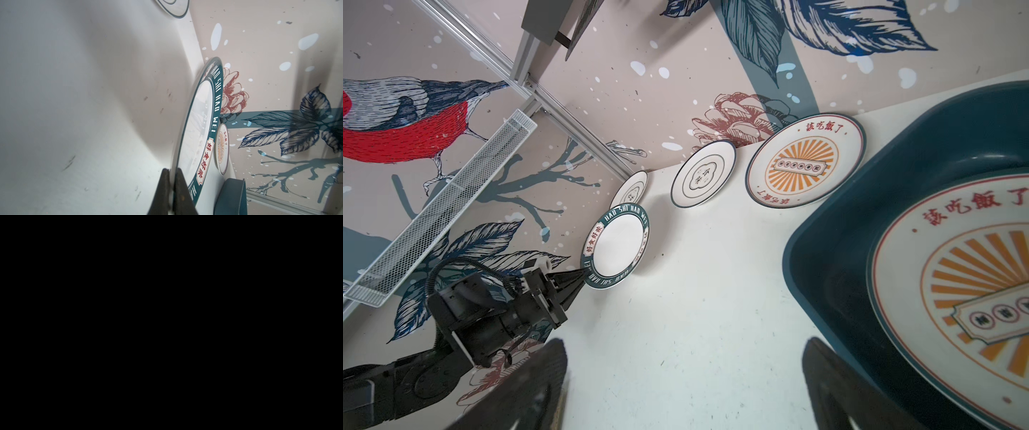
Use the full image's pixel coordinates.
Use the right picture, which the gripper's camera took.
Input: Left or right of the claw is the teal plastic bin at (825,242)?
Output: Looks like right.
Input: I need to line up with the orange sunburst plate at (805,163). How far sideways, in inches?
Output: Best guess: 7.6 inches right.
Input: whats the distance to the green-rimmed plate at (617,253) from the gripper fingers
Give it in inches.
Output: 17.6 inches.
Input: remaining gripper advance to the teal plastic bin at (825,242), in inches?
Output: Approx. 6.0 inches.
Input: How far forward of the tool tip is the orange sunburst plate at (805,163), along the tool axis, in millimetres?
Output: Estimated 307 millimetres.
